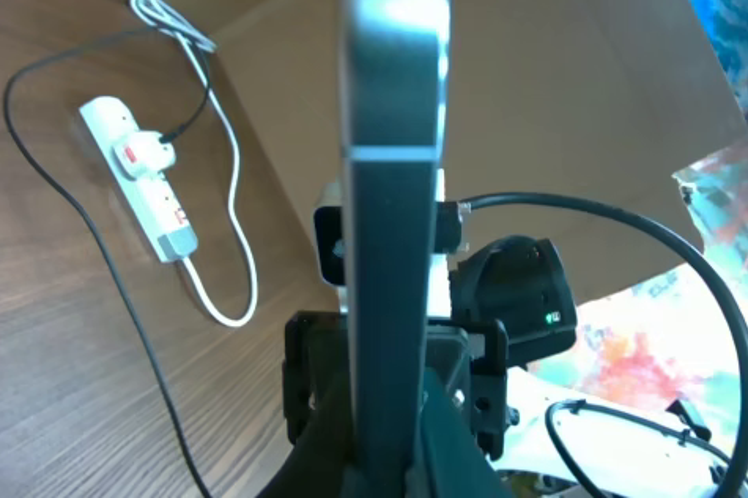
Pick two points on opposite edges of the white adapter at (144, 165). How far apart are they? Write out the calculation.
Physical size: about 20.3 cm
Endpoints: (108, 97), (191, 252)
Size in the image = sqrt((191 - 108)^2 + (252 - 97)^2) = 176 px
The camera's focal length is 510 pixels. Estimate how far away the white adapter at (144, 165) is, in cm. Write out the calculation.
Depth = focal length * physical size / size in the image = 510 * 20.3 / 176 = 58.8 cm
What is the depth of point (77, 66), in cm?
60.2
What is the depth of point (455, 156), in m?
0.919
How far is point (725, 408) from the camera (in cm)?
228.3
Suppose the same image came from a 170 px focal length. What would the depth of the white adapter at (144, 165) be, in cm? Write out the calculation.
Depth = focal length * physical size / size in the image = 170 * 20.3 / 176 = 19.6 cm
